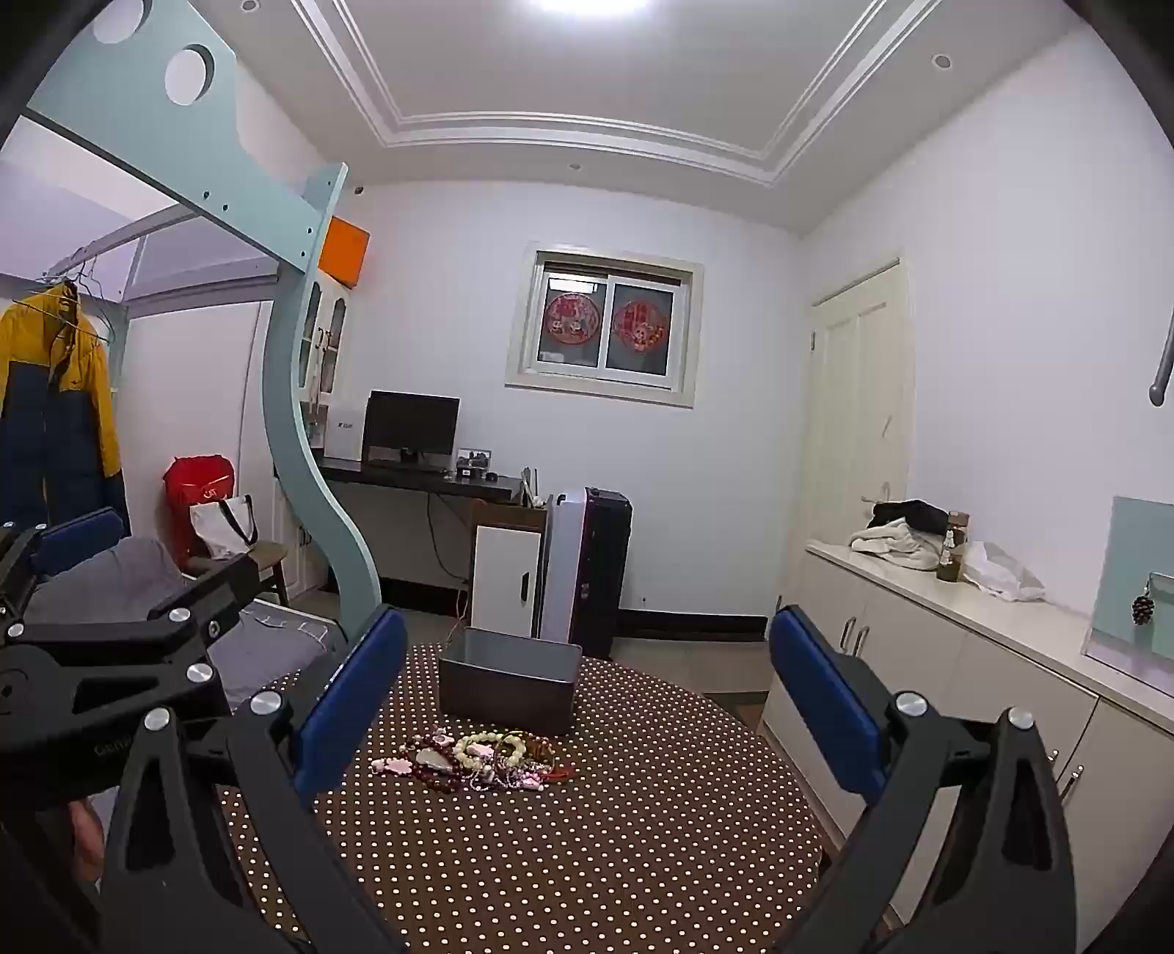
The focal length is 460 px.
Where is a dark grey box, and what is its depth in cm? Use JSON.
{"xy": [503, 680], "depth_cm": 41.4}
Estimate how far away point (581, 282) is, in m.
2.43
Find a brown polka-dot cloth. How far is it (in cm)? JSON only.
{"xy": [679, 839], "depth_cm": 27.3}
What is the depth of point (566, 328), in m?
2.45
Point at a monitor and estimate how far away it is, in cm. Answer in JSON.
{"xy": [401, 422], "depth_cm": 222.6}
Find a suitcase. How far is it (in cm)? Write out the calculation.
Position in the image: (588, 525)
Endpoints: (546, 569), (623, 575)
Apparent size = √((623 − 546)² + (575 − 569)²) = 77 px
Physical size ≈ 32.6 cm
Distance from the camera = focal length × physical size ÷ apparent size = 460 × 32.6 ÷ 77 = 194.8 cm
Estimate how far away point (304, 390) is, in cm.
197.1
